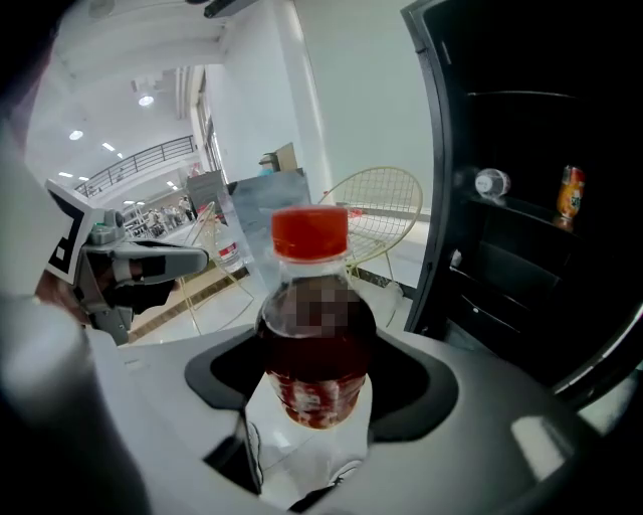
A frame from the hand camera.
How far does the spot at (226, 214) lie from the point of view of this shot?
(1) 170 cm (2) 61 cm (3) 37 cm (4) 102 cm
-> (4)
How far away from the viewer does the spot at (425, 162) sit?
(1) 44 cm (2) 61 cm
-> (2)
What's the range from the camera to the spot at (342, 153)?
(1) 143 cm (2) 215 cm (3) 322 cm (4) 95 cm
-> (4)
Tell me how far into the scene the spot at (276, 296) sits, measured from the camera.
(1) 9 cm (2) 21 cm (3) 14 cm
-> (1)
Which object has the greater depth, the spot at (326, 134) or the spot at (372, 148)?
(1) the spot at (326, 134) (2) the spot at (372, 148)
-> (1)
What's the distance from my viewpoint to the spot at (300, 280)?
(1) 1 cm (2) 4 cm (3) 2 cm (4) 8 cm
-> (4)
